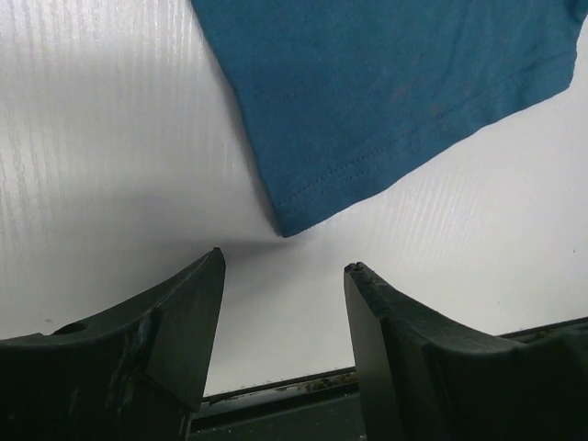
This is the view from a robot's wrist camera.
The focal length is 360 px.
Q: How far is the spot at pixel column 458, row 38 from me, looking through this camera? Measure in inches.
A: 6.1 inches, roughly.
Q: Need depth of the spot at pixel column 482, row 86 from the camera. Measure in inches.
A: Approximately 6.7 inches.
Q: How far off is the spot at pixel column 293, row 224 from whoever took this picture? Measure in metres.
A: 0.157 metres, roughly.
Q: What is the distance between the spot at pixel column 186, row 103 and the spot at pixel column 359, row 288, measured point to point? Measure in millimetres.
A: It's about 86 millimetres.
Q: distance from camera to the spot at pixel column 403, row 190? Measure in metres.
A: 0.179 metres.
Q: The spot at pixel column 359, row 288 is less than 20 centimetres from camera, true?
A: yes
